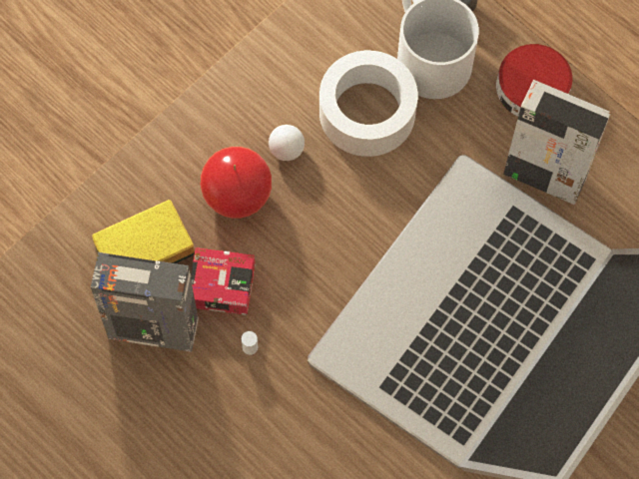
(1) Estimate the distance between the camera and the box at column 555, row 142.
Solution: 6.2 ft
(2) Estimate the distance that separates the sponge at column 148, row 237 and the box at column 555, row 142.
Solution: 1.5 ft
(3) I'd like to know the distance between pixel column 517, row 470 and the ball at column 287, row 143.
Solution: 1.5 ft
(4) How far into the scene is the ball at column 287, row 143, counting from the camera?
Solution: 6.5 ft
